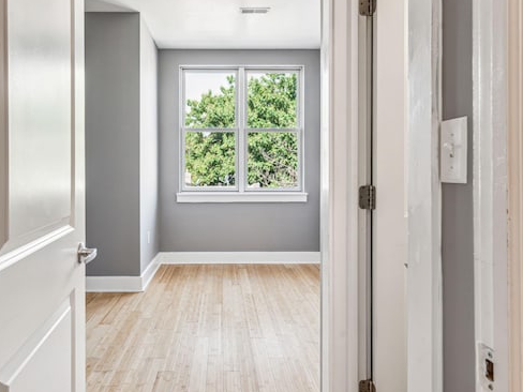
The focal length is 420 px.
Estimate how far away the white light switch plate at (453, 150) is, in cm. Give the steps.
Opposite edges: (454, 118), (453, 183)
Physical size ≈ 10.8 cm
Apparent size = √((454 - 453)² + (183 - 118)²) = 65 px
Depth = focal length × physical size / apparent size = 420 × 10.8 / 65 = 69.8 cm
